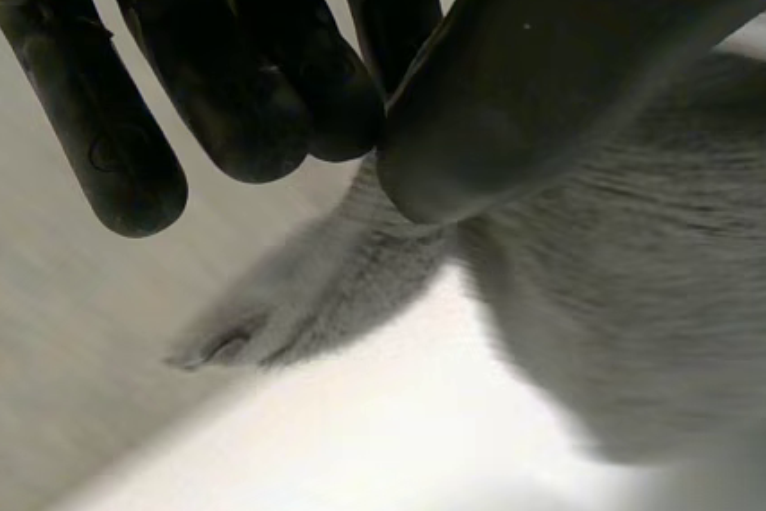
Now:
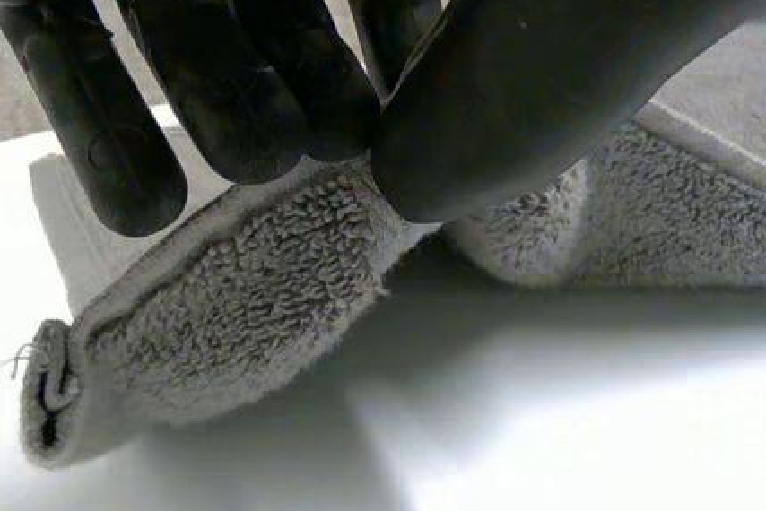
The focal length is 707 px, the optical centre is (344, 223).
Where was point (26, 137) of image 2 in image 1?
out of view
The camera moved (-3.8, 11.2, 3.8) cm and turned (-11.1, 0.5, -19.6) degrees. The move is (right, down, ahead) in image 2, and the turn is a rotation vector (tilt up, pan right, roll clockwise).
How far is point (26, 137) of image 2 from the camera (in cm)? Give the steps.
In image 1: out of view, so can't triangulate
Depth by eye: about 58.2 cm
